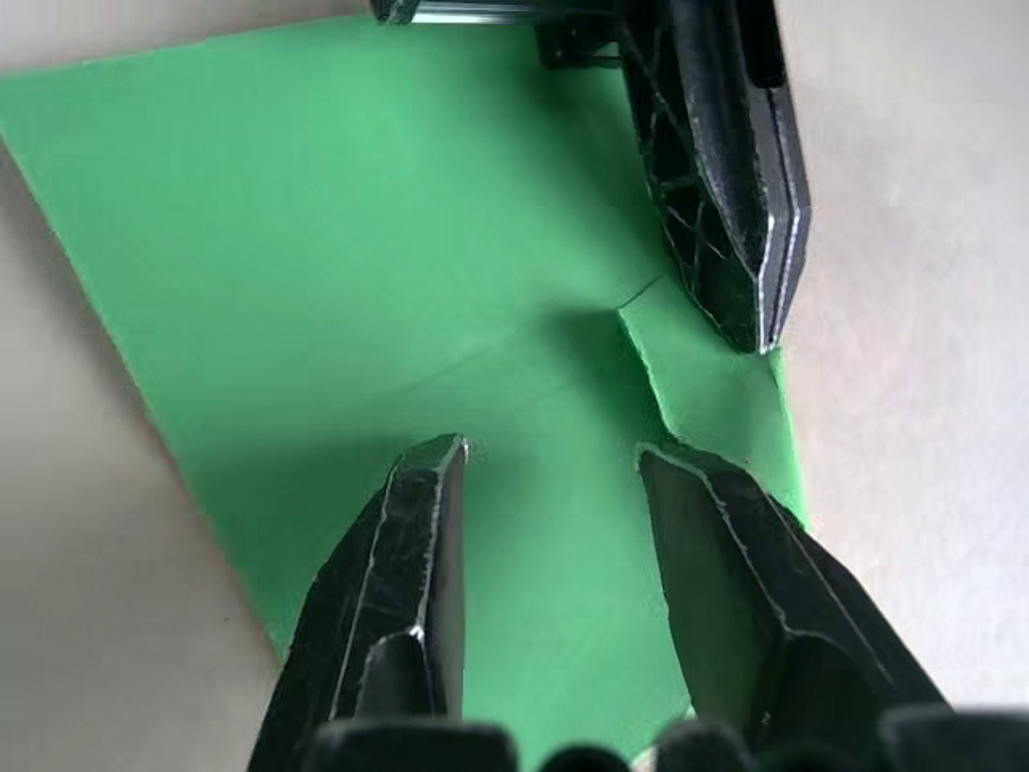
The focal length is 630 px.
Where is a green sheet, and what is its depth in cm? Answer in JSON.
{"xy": [356, 240], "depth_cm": 11.4}
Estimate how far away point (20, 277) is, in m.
0.099
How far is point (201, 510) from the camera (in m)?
0.097
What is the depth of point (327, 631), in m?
0.061
